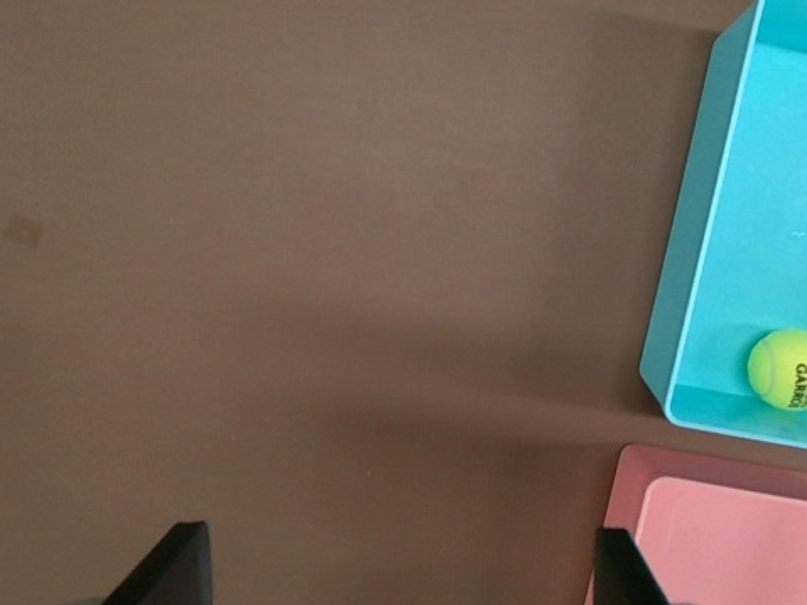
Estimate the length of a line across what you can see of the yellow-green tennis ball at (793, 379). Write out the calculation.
True span ≈ 6.6 cm
Edges: (793, 330), (793, 409)
Apparent span = 409 − 330 = 79 px
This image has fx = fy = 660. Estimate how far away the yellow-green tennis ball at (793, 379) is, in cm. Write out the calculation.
Distance = focal length × true span ÷ apparent span = 660 × 6.6 ÷ 79 = 55.1 cm
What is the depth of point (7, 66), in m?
0.540
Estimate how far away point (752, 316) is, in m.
0.580
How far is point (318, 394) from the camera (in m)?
0.584
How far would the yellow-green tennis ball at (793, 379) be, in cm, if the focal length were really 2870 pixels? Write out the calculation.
Distance = focal length × true span ÷ apparent span = 2870 × 6.6 ÷ 79 = 239.8 cm
